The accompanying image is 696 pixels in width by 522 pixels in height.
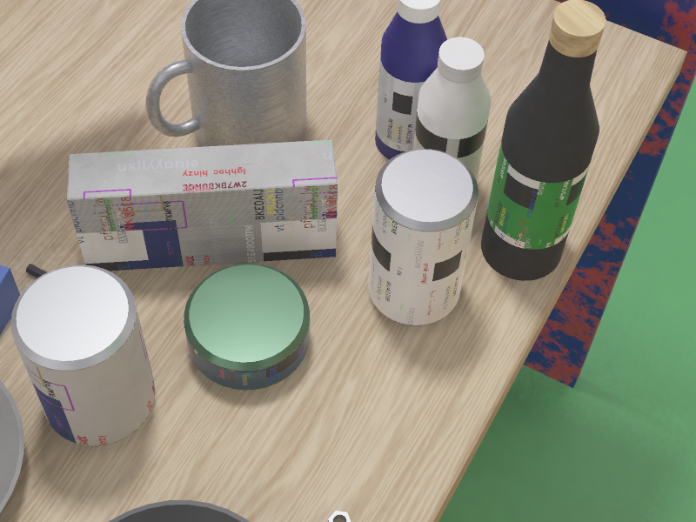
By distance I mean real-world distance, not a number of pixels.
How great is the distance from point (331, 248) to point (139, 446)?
0.197 m

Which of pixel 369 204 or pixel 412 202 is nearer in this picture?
pixel 412 202

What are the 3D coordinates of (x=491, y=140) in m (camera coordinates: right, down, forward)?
(0.113, -0.095, 0.925)

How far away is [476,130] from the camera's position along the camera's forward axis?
81.3 centimetres

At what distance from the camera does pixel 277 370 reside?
0.780 m

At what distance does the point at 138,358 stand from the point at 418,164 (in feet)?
0.704

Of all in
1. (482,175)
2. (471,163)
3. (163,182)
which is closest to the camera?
(163,182)

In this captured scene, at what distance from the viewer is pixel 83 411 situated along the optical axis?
2.374ft

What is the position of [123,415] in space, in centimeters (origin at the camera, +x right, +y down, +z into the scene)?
(-14.2, 9.8, 74.6)

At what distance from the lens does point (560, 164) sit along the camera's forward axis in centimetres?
74.1

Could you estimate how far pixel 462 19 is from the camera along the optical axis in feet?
3.280

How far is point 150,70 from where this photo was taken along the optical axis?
3.143 feet

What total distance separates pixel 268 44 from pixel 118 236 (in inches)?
8.00

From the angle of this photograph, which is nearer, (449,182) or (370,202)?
(449,182)

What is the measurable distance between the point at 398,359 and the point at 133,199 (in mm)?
210

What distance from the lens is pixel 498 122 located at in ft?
3.070

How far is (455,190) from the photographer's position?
2.433 ft
